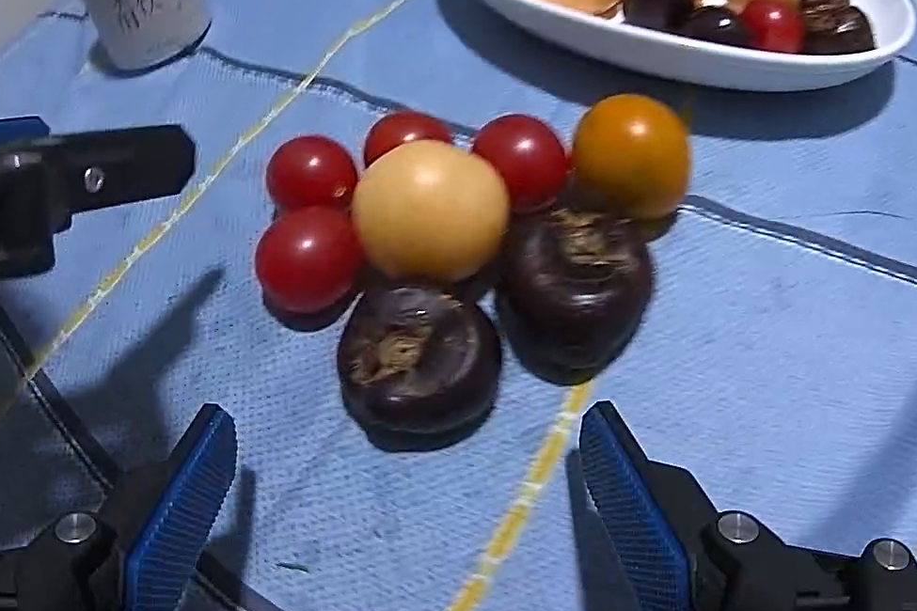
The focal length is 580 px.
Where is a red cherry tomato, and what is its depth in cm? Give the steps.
Position in the image: (524, 148)
Opposite edges: (498, 118), (553, 198)
Span in the image = sqrt((553 - 498)^2 + (198 - 118)^2) = 97 px
Actual span ≈ 3.0 cm
Distance = focal length * actual span / span in the image = 580 * 3.0 / 97 = 17.9 cm
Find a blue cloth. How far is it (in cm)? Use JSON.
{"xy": [900, 327], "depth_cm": 13.1}
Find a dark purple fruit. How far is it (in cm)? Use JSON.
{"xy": [659, 0], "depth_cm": 20.3}
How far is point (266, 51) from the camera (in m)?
0.273
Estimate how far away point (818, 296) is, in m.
0.145
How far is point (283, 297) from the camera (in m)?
0.156
